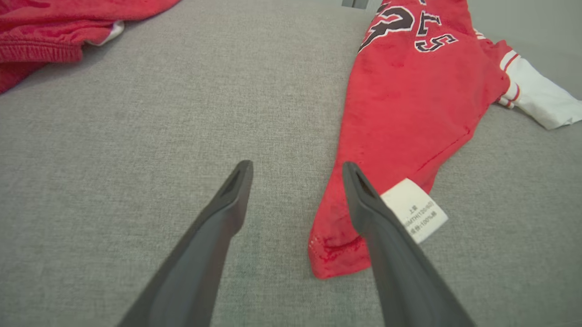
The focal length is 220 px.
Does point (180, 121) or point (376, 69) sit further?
point (376, 69)

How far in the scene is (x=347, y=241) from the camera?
4.98 inches

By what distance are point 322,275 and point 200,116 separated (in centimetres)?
14.1

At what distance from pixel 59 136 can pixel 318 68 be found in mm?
222

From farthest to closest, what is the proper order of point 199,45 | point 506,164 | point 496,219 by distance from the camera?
point 199,45, point 506,164, point 496,219

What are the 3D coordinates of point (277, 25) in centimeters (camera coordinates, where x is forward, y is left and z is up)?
(27.7, 1.7, 16.5)

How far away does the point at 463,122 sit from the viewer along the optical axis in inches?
7.04

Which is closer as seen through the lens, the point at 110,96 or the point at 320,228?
the point at 320,228

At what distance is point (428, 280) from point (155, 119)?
0.617 feet

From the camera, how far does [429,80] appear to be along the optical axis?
20.1cm

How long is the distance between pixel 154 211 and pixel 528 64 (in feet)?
1.551

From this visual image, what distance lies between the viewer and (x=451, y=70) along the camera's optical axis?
0.693 ft

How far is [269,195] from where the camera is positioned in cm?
14.7

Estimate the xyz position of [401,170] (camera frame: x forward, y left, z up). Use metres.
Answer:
(0.144, -0.072, -0.010)

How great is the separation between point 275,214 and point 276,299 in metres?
0.047

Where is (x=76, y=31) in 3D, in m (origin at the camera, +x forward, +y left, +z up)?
(0.183, 0.188, 0.109)

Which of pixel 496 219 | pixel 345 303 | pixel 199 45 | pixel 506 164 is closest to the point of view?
pixel 345 303

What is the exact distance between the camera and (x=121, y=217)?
0.129 metres

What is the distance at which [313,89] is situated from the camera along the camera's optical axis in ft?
0.673

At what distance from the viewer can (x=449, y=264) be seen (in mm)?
140

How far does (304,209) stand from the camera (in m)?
0.145

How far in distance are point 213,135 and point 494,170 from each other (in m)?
0.229

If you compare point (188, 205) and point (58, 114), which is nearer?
point (188, 205)
